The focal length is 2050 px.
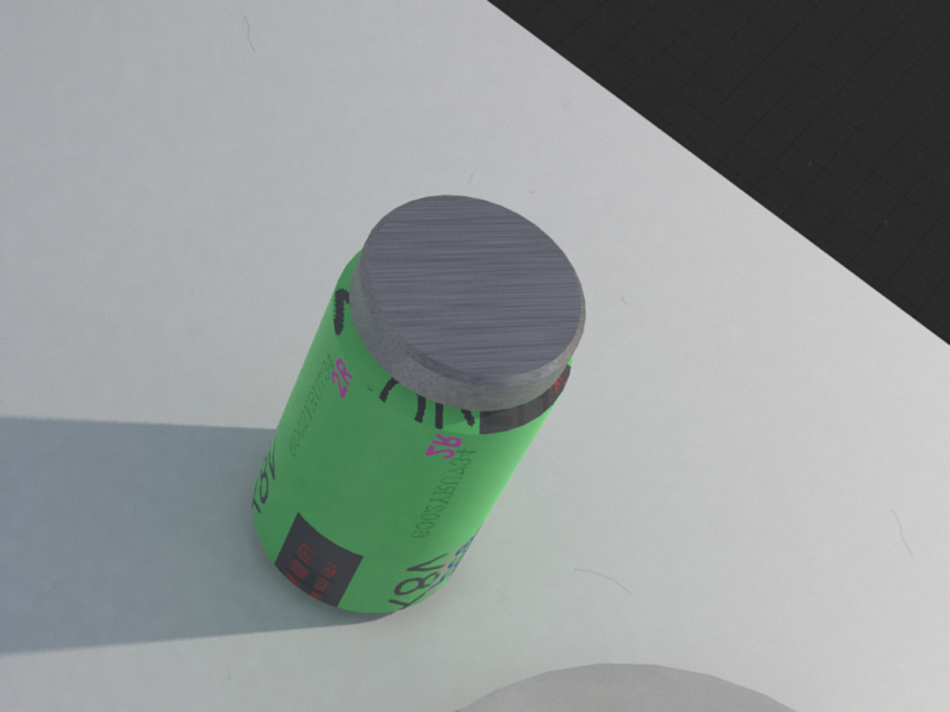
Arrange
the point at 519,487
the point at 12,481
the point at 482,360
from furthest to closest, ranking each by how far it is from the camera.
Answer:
the point at 519,487, the point at 12,481, the point at 482,360

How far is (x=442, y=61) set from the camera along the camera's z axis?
74.7 cm

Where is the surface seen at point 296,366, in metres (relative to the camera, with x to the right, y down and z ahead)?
(-0.057, 0.003, 0.651)

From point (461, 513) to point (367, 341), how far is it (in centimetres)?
6.7

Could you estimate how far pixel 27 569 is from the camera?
0.583 meters

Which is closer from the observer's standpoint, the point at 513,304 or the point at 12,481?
the point at 513,304

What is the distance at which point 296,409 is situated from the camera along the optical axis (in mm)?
564

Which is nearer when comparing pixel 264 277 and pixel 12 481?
pixel 12 481

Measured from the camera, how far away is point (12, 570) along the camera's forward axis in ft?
1.908

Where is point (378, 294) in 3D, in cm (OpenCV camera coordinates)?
(-2.4, -1.5, 51.5)

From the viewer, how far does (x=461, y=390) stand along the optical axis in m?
0.513

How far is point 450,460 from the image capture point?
53.4 centimetres

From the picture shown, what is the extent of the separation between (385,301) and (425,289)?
0.012m

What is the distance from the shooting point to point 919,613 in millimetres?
670

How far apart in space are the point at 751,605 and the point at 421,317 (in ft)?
0.628

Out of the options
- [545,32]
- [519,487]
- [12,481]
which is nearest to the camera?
[12,481]

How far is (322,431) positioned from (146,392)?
0.328ft

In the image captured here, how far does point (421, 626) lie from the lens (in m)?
0.611

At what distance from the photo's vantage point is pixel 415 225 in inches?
20.94

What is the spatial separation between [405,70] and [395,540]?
0.756 feet

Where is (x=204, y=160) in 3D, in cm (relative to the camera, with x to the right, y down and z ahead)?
(-9.0, -6.6, 68.8)

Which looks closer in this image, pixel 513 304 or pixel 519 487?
pixel 513 304
